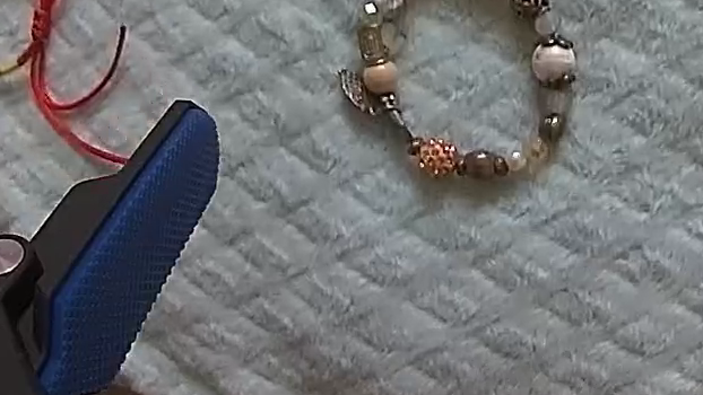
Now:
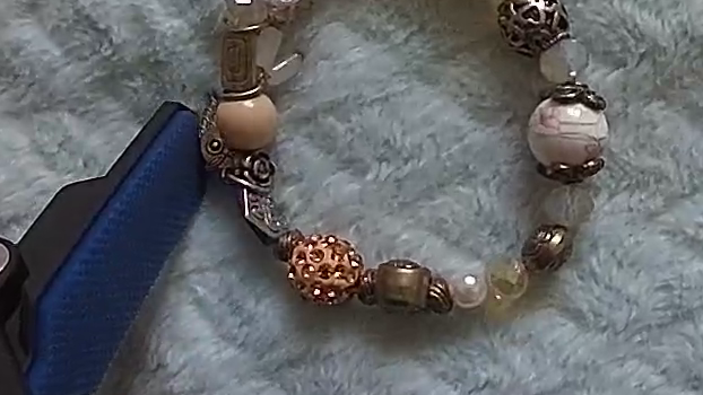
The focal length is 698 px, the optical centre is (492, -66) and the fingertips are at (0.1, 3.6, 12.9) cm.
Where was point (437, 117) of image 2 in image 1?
[484, 61]
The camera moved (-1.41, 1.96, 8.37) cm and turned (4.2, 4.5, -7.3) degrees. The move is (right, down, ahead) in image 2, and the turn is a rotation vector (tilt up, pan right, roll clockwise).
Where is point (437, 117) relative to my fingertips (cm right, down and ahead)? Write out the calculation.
Match in image 1: (484, 61)
Lens distortion: small
Corrected for the turn = (484, 61) rotated by (-4.2, -4.5, 7.3) degrees = (409, 110)
Disparity in x = 409 - 437 = -28 px
Pixels from centre = 409 - 492 = -83 px
Depth = (focal length × move right - pixels from centre × move ahead) / disparity = (698 × (-1.41) - (-83) × 8.37) / (-28) = (-984.18 - (-694.71)) / (-28) = -289.47 / (-28) = 10.3 cm
Right of the camera = (x - centre x) × depth / focal length = (437 - 492) × 10.3 / 698 = -0.8 cm
Down from the camera = (y - centre y) × depth / focal length = (117 - (-66)) × 10.3 / 698 = 2.7 cm
Offset = (right, down, depth) - fingertips = (-0.8, 2.7, 10.3) - (0.1, 3.6, 12.9) = (-0.9, -0.9, -2.6) cm
Would the fingertips close on that exact spot? maybe
